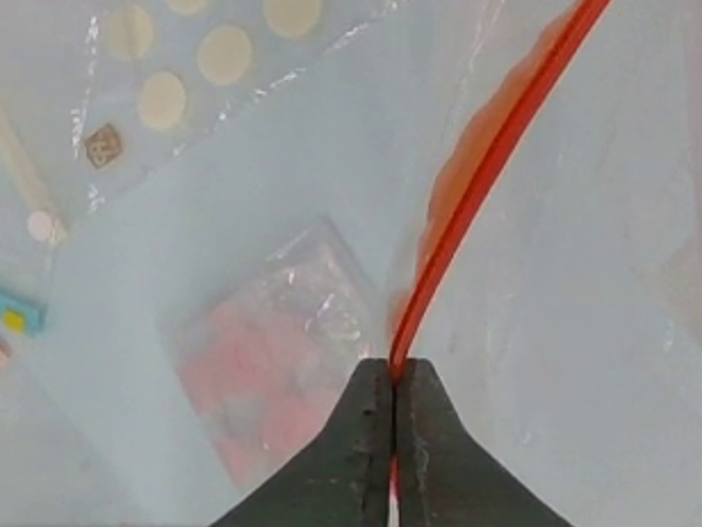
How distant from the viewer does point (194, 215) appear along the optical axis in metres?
0.459

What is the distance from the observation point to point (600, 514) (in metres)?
0.401

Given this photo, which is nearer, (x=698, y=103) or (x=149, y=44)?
(x=698, y=103)

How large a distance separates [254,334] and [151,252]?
7.1 centimetres

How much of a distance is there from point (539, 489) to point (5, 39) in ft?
1.189

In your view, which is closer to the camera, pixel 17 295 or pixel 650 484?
pixel 650 484

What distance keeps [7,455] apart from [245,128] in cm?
23.8

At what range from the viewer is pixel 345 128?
42.6 cm

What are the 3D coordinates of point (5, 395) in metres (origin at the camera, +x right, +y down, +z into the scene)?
(-0.195, 0.075, 0.515)

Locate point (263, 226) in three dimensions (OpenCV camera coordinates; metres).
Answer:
(-0.043, -0.018, 0.446)

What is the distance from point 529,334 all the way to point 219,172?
174mm

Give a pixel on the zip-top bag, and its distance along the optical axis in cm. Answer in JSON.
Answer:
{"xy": [696, 176], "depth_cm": 36.5}

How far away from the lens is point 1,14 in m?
0.490

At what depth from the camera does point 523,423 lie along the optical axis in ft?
1.323

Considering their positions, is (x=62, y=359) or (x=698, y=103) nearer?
(x=698, y=103)

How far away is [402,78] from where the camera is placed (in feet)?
1.356

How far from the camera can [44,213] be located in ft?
1.615

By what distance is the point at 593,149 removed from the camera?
1.237 ft
